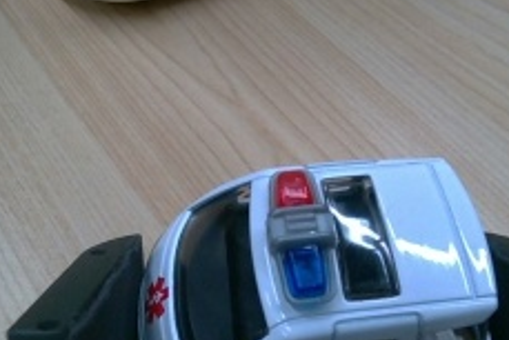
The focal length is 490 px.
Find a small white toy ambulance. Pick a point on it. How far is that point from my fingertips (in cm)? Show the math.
Where the fingertips would meet: at (304, 259), depth ≈ 11.2 cm
Small white toy ambulance: at (321, 283), depth ≈ 6.5 cm
Ahead = object depth − fingertip depth = 6.5 − 11.2 = -4.7 cm
Right of the fingertips ≈ -0.1 cm
Down from the fingertips ≈ 0.0 cm
Straight-line distance = √(ahead² + right² + down²) = √((-4.7)² + (-0.1)² + 0.0²) = 4.7 cm
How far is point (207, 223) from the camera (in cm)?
7.9
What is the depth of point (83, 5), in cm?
15.8
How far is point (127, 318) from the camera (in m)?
0.077
